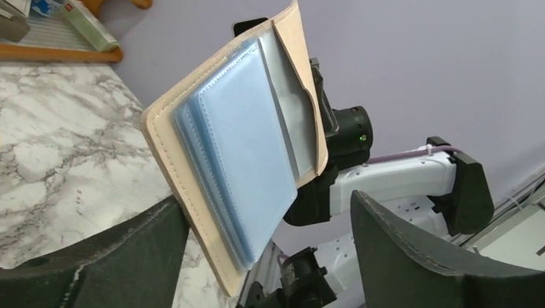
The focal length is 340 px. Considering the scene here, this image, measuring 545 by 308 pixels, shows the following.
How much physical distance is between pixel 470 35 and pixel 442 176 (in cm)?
45.6

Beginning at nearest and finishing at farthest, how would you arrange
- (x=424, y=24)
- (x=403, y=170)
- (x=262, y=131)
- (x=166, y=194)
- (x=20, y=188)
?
1. (x=262, y=131)
2. (x=20, y=188)
3. (x=403, y=170)
4. (x=166, y=194)
5. (x=424, y=24)

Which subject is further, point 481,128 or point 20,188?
point 481,128

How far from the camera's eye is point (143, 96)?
2.720 feet

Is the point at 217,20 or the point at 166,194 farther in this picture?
the point at 217,20

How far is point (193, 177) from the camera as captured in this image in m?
0.135

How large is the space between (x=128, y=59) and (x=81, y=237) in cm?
54.7

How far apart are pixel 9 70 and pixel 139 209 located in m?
0.261

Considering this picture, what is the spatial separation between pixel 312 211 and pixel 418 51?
20.52 inches

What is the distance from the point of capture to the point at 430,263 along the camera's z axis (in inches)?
2.80

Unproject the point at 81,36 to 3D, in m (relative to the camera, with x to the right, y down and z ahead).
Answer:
(-0.402, -0.249, 0.734)

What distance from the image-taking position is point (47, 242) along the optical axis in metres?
0.350

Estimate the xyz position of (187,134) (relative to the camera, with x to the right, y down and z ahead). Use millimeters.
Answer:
(-31, -7, 128)

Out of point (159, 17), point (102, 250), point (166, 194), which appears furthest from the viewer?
point (159, 17)

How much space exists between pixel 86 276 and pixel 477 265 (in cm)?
7.9

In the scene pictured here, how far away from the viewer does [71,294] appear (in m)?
0.066

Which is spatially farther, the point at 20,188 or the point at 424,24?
the point at 424,24

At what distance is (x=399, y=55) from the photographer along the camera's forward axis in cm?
75.7

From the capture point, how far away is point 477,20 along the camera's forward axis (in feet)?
2.379

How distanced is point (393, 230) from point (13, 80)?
0.558m

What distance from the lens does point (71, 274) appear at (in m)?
0.066

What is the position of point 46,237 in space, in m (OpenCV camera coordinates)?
(-0.228, 0.084, 0.353)

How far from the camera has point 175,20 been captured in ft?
2.609
